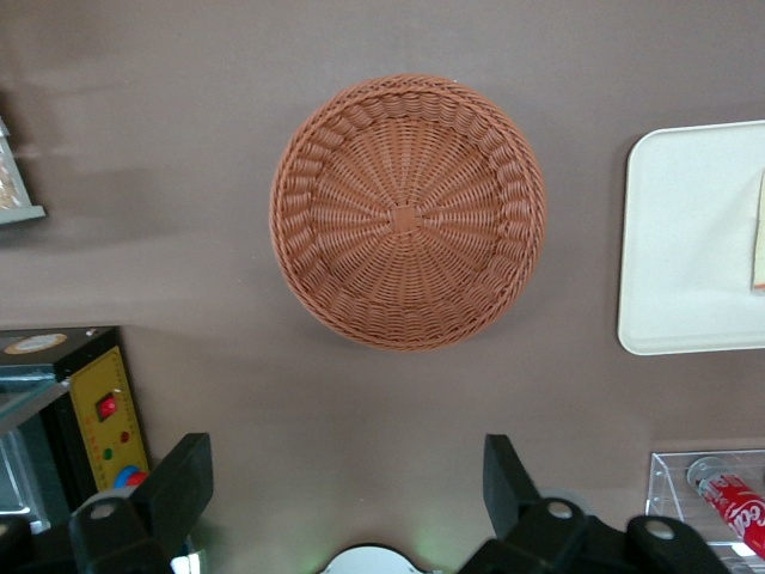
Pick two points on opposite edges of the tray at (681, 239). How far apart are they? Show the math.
Actual span ~ 26.7 cm
Opposite edges: (690, 127), (690, 352)
Span in the image = 352 - 127 = 225 px
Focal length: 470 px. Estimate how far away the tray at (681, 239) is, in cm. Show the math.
Distance from the camera = focal length * actual span / span in the image = 470 * 26.7 / 225 = 55.8 cm
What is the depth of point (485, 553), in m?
0.084
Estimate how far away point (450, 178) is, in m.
0.518
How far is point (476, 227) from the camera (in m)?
0.532
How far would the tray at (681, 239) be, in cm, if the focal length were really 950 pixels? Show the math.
Distance from the camera = focal length * actual span / span in the image = 950 * 26.7 / 225 = 112.7 cm
